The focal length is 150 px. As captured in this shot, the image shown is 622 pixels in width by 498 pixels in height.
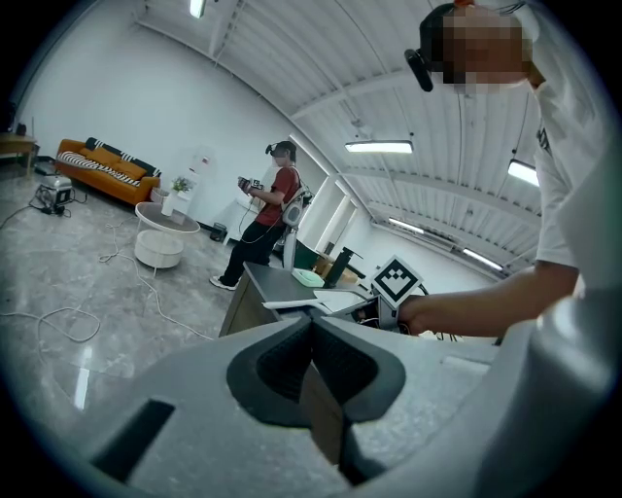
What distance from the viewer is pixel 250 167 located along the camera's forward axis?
2538 millimetres

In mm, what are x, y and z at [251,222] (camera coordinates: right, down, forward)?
(-1093, -423, 2529)

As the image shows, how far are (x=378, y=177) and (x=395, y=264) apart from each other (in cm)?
343.6

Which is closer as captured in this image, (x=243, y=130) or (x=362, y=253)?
(x=243, y=130)

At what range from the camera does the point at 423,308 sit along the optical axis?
0.201 meters

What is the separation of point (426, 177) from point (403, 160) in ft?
1.840

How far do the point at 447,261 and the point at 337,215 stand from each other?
410.2cm

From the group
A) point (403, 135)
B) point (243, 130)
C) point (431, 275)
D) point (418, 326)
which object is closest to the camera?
point (418, 326)

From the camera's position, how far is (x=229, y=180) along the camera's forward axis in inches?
94.95

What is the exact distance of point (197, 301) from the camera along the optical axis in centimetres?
103.6

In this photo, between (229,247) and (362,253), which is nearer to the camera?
(229,247)

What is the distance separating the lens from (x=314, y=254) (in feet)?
12.124

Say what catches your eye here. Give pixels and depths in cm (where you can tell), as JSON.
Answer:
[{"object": "red shirt", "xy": [272, 209], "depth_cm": 119.2}, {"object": "orange sofa", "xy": [103, 165]}]

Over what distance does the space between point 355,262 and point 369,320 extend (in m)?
6.210

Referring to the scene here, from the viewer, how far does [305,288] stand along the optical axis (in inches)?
17.90

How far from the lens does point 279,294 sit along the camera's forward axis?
1.089 ft

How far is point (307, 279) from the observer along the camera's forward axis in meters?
0.489

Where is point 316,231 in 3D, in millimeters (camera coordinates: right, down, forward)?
(146, -418, 4473)
